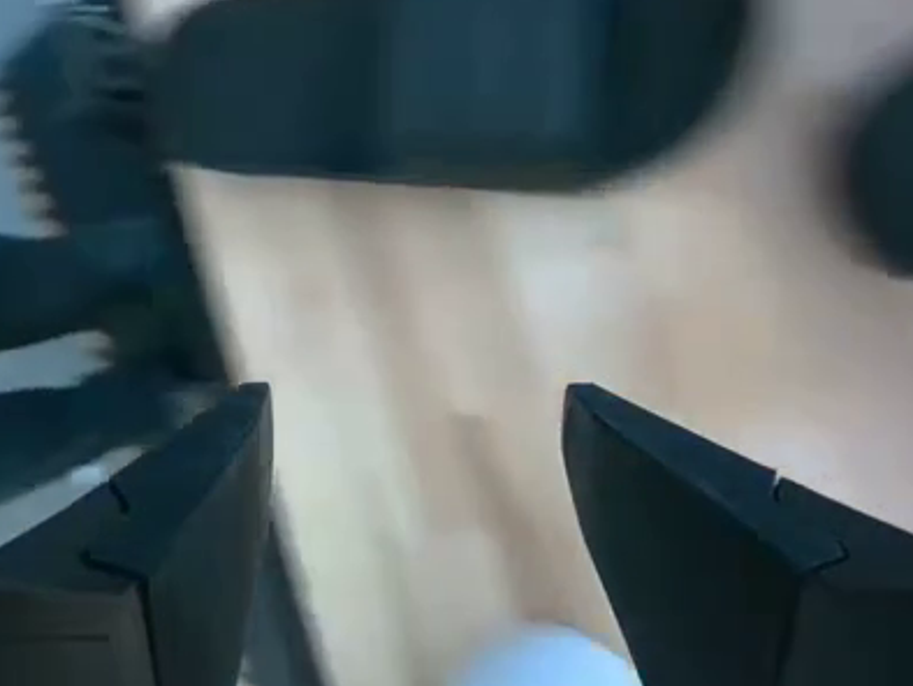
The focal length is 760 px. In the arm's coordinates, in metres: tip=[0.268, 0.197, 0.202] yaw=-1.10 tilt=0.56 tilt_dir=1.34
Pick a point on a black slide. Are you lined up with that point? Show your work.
Black slide: at (510, 61)
Spot straight below the gripper: (618, 336)
Gap right in the image ≈ -0.031 m
Gap up in the image ≈ 0.098 m
Image right, in the arm's axes = (cos(yaw), sin(yaw)) = (cos(-1.10), sin(-1.10)) = (0.454, -0.891)
Image up, in the arm's axes = (-sin(yaw), cos(yaw)) = (0.891, 0.454)
Move = gap right · image right + gap up · image up = -0.031 · (0.454, -0.891) + 0.098 · (0.891, 0.454) = (0.073, 0.072) m
New position = tip + move = (0.268, 0.197) + (0.073, 0.072) = (0.341, 0.269) m
Distance to move = √(0.073² + 0.072²) = 0.103 m
Lined up (within 0.02 m)? 0.103 ≥ 0.02, so no
